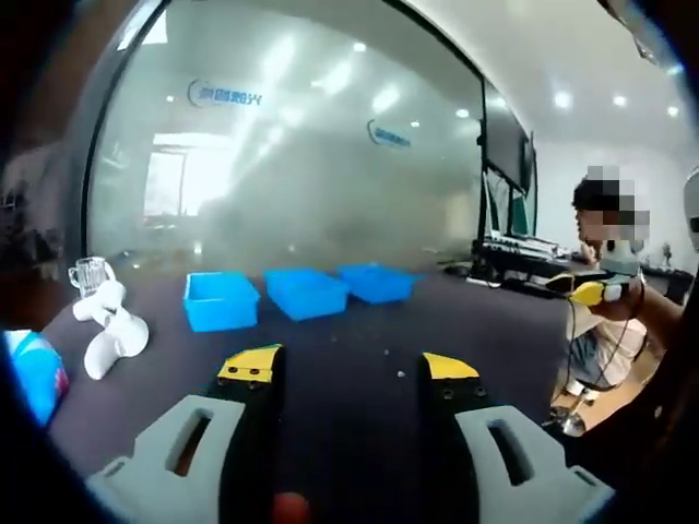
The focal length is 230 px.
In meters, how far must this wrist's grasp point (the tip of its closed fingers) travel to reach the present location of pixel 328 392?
0.13

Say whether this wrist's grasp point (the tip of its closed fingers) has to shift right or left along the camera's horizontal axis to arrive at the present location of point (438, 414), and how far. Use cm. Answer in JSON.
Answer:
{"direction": "right", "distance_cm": 3.0}

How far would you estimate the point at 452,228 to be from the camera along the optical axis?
47.54 inches

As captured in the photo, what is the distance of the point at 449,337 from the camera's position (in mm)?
342

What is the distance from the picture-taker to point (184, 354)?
21.7 cm

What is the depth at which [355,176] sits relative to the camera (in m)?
0.78

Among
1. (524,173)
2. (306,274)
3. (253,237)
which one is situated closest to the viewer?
(306,274)

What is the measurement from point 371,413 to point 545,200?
3.96 metres

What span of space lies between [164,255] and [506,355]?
0.80 m

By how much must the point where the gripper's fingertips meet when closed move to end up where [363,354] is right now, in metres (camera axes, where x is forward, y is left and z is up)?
(0.169, -0.012, -0.085)

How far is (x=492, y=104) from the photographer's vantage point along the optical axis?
63.0cm

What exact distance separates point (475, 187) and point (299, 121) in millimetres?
1170

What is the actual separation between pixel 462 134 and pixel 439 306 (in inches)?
45.38

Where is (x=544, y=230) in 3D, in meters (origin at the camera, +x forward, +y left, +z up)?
(2.720, -2.932, 0.360)

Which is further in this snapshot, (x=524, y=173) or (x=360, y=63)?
(x=524, y=173)

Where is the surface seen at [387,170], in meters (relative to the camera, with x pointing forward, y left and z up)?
(0.864, -0.122, 0.325)

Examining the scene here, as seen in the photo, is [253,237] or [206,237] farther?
[253,237]

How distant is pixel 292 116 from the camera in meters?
0.61

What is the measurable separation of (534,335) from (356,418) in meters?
0.36

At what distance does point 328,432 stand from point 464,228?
4.471ft

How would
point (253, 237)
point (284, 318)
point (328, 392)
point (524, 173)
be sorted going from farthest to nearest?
point (524, 173) > point (253, 237) > point (284, 318) > point (328, 392)

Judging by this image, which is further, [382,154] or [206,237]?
[382,154]

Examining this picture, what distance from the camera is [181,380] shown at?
171mm

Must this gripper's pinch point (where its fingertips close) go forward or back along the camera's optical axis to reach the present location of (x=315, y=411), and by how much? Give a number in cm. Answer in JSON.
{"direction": "forward", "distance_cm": 5.4}

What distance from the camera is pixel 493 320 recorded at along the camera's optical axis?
0.40 metres

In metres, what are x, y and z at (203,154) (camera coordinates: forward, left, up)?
(0.497, 0.419, 0.274)

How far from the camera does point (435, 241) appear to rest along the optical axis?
1126 mm
